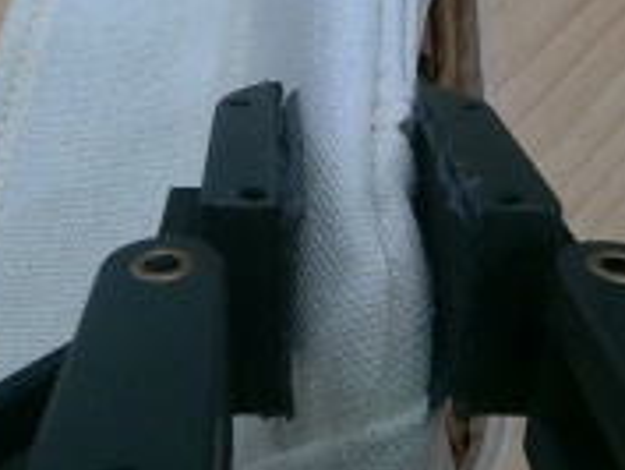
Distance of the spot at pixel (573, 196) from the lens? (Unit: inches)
7.8 inches
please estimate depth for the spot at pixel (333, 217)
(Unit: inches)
3.9 inches
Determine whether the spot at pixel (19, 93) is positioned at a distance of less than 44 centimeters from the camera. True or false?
true
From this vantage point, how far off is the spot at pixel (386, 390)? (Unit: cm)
9.3 centimeters
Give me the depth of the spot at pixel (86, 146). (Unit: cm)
17.4 centimeters
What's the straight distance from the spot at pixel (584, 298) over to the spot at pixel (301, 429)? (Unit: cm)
4.1 centimeters
